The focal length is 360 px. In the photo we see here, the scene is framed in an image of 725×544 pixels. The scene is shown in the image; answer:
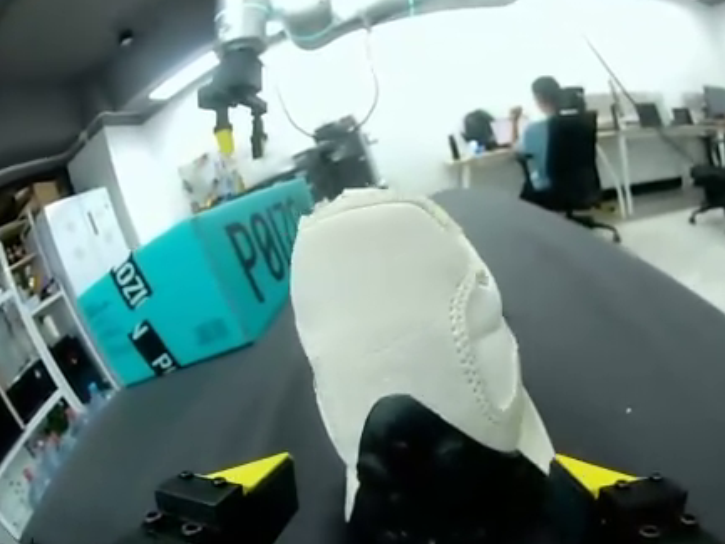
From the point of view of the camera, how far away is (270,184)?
296.0 centimetres

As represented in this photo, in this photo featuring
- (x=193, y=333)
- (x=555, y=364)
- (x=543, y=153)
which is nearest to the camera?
(x=555, y=364)

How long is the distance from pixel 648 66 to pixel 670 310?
4112 mm

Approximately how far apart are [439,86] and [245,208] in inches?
118.21

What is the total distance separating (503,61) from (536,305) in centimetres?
333.9

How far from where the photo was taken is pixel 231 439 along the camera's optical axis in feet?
0.739

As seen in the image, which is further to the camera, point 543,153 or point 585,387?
point 543,153

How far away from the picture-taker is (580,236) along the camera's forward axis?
342 mm

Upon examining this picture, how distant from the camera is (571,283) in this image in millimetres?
253

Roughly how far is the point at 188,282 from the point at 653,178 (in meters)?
4.276

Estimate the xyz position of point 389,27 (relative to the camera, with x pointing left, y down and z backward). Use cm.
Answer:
(-13.1, -230.5, -273.7)

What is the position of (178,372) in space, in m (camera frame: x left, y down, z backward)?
(0.245, 0.118, -0.403)

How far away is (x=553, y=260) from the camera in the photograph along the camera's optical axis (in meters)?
0.307

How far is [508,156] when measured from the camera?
2.365m

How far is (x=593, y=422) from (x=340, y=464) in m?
0.131

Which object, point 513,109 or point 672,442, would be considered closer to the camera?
point 672,442

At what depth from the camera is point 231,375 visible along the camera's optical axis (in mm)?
328

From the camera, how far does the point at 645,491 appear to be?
4.9 centimetres

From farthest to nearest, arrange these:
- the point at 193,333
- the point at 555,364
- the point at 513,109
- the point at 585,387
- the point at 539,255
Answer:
1. the point at 513,109
2. the point at 193,333
3. the point at 539,255
4. the point at 555,364
5. the point at 585,387

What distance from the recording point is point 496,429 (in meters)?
0.090

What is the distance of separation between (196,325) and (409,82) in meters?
3.122

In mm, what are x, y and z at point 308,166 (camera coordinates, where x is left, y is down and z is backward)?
(465, -887, -2867)

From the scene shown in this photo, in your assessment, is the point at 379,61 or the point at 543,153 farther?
the point at 379,61
